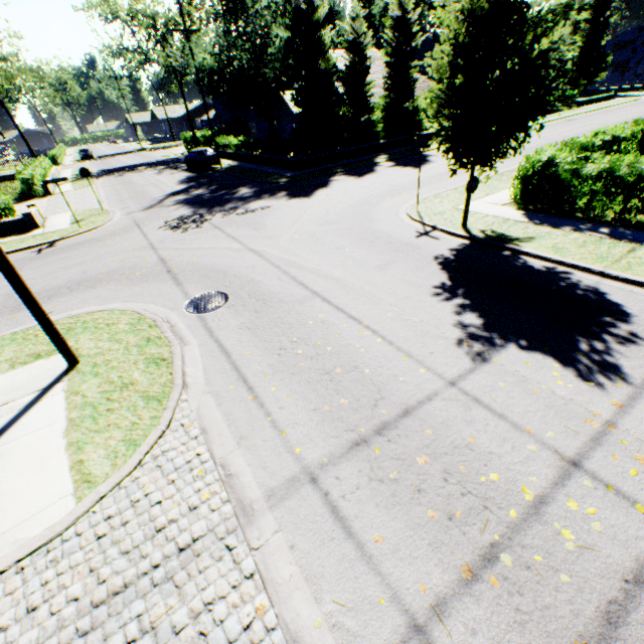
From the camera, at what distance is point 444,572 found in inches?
127

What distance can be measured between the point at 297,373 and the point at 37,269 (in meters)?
12.2

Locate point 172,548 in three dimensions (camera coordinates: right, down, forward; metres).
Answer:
(-1.69, 2.56, 3.63)

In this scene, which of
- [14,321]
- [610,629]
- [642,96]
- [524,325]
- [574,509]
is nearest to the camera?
[610,629]

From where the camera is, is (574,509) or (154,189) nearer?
(574,509)

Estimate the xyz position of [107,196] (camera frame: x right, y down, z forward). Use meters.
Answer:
(-15.35, -8.95, 23.00)

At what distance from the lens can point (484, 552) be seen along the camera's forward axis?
3320 mm

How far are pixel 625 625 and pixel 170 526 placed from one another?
456cm

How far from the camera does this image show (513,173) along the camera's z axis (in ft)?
52.3

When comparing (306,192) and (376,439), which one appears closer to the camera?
(376,439)

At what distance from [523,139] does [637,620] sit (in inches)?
368

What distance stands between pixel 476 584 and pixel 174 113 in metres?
92.6

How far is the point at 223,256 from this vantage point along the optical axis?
11031mm

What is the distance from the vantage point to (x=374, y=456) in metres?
4.34

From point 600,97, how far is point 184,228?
56120mm

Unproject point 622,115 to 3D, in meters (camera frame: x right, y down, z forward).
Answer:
(28.35, -19.52, 30.39)

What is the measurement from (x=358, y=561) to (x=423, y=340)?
12.9 ft

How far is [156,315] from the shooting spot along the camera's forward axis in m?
8.12

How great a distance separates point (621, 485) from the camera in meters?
3.72

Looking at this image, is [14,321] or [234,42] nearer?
[14,321]

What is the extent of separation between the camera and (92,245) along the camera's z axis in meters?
13.7

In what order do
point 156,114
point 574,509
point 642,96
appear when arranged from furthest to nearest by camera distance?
point 156,114, point 642,96, point 574,509

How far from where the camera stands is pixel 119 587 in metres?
3.38
